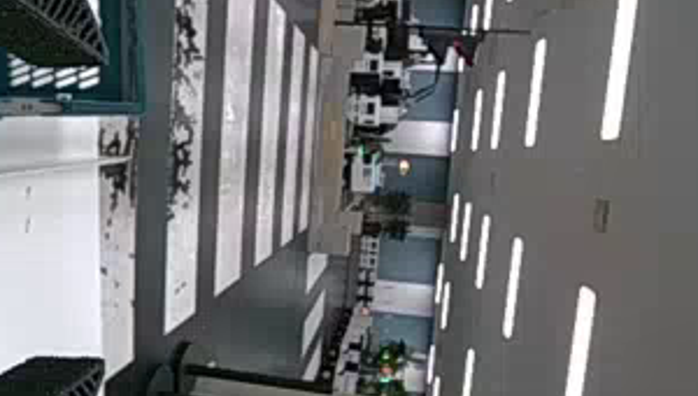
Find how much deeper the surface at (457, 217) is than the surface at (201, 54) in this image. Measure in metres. ~9.55 meters.
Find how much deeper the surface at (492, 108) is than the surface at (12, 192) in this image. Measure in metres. ~8.55 meters.
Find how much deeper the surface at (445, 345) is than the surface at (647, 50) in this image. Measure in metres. ~8.11 meters.
